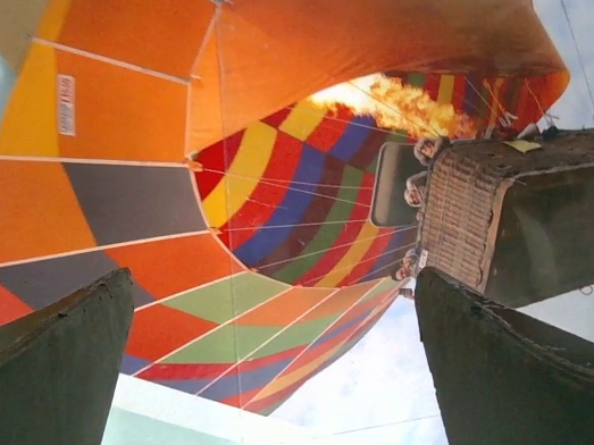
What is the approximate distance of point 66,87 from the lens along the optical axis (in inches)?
7.94

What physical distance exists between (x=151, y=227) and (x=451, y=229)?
149mm

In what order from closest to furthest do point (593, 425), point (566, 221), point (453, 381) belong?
point (593, 425)
point (453, 381)
point (566, 221)

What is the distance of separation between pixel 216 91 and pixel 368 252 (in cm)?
10.6

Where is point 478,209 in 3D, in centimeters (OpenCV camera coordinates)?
(9.3, -0.7, 25.5)

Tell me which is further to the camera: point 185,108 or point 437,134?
point 437,134

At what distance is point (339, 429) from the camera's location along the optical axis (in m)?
0.257

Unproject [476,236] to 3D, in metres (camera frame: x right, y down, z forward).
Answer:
(0.093, 0.007, 0.258)

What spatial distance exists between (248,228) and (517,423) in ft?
0.517

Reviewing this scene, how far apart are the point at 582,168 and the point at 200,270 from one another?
20.7 cm

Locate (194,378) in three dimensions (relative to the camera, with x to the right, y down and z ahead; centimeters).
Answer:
(-5.0, 7.5, 23.4)

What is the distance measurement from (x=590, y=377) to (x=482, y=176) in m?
0.196

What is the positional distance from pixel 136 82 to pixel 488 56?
0.554 feet

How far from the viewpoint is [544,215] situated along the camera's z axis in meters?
0.264

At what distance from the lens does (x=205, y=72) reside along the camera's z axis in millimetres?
214

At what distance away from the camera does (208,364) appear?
0.771 feet

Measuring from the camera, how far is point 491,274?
263 mm

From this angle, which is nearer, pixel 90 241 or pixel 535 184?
pixel 90 241

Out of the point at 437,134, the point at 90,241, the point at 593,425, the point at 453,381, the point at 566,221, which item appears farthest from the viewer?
the point at 566,221

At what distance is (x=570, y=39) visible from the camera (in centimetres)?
25.2

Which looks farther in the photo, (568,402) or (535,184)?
(535,184)

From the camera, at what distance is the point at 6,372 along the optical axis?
7.8 cm

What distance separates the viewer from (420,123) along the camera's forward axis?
0.241 meters
